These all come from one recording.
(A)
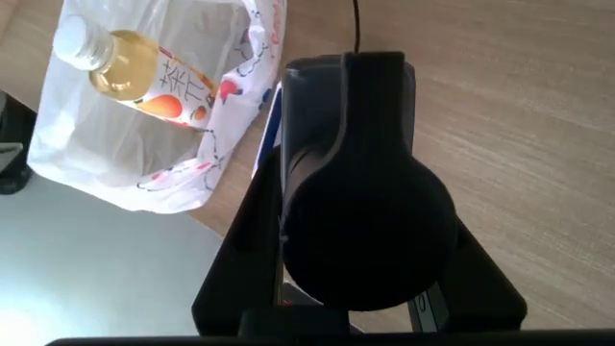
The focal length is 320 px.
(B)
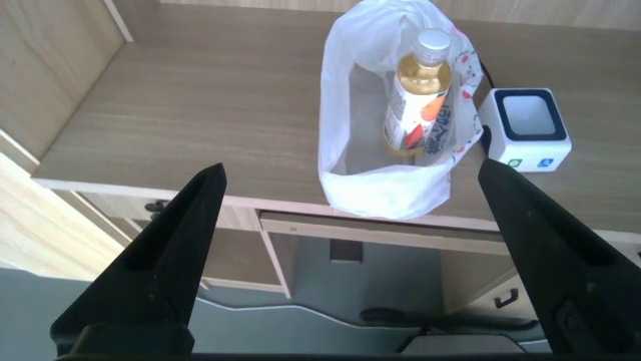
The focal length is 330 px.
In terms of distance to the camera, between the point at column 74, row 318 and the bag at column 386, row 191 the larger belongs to the bag at column 386, row 191.
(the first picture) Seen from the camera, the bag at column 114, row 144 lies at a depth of 40.2 cm.
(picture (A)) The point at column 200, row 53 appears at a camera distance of 41.6 cm.
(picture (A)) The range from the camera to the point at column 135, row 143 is 41.9 cm.
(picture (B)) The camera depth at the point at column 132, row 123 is 51.1 cm.
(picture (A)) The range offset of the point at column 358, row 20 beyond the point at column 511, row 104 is 7.0 cm.
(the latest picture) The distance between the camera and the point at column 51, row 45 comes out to 48.1 cm.
